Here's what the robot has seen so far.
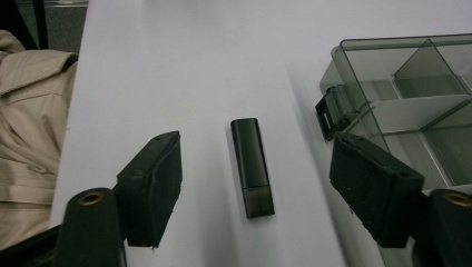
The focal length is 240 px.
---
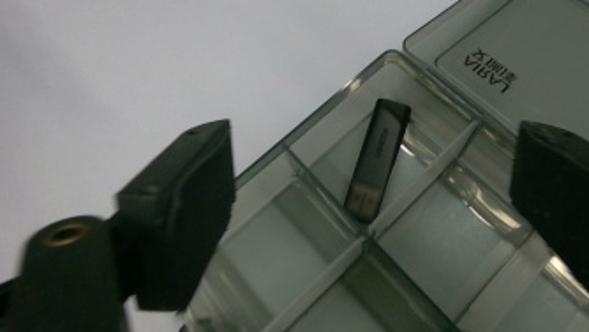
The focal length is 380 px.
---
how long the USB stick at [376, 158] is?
around 6.1 cm
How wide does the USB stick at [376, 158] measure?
1.6 cm
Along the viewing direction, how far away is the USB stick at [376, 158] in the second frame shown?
Close to 18.5 cm.
